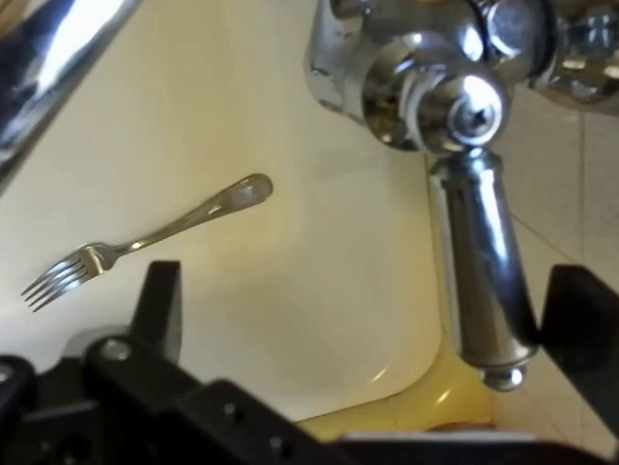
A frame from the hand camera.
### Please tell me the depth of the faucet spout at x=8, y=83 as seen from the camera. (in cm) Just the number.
11.2

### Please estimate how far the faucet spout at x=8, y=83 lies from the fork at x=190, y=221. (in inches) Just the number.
16.6

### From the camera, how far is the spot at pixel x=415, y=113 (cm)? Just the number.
14.5

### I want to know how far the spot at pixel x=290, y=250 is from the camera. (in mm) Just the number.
545

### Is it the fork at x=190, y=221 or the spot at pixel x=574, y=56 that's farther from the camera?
fork at x=190, y=221

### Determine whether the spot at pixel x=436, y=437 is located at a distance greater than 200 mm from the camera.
no

